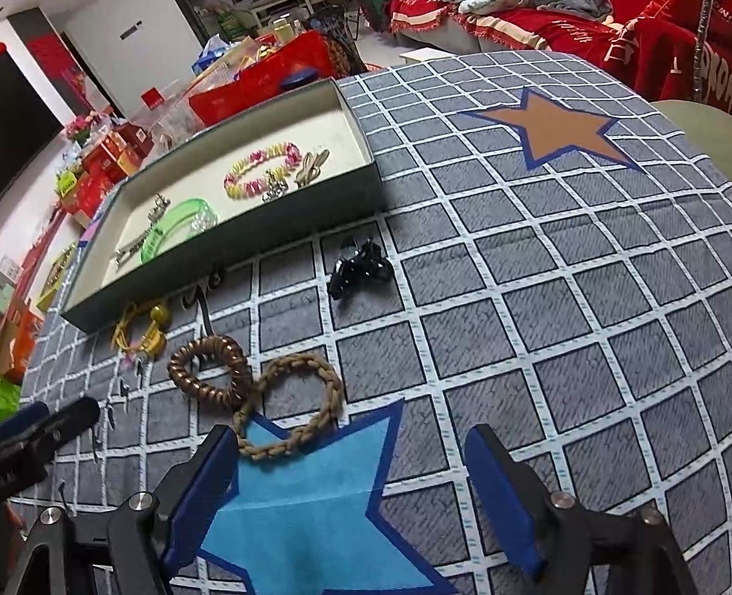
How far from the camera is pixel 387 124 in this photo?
0.292m

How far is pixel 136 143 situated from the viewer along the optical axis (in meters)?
2.192

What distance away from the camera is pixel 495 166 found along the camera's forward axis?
222 mm

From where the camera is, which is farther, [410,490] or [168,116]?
[168,116]

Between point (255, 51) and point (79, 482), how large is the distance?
1128 mm

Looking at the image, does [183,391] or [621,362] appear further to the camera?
[183,391]

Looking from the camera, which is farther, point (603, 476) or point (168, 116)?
point (168, 116)

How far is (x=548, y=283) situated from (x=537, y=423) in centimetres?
7.2

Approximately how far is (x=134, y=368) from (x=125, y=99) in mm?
5035

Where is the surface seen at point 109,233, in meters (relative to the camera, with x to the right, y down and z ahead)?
(-0.287, -0.082, 0.311)

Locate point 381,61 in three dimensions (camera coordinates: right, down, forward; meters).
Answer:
(0.127, -1.663, 2.022)

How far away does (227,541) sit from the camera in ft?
0.406

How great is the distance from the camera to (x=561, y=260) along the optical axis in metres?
0.166

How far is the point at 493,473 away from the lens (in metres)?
0.085

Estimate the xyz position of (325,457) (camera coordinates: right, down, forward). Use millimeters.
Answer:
(-17, 70, 140)

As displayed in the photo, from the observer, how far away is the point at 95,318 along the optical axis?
0.232 meters

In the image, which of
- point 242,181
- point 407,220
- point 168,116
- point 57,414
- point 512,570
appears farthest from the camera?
point 168,116

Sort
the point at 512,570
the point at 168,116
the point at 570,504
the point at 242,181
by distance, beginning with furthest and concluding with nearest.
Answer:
the point at 168,116, the point at 242,181, the point at 512,570, the point at 570,504

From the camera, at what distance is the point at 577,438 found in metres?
0.116

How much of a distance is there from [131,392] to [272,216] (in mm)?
151

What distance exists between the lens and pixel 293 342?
17.9 cm

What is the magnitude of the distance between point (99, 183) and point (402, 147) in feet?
8.079
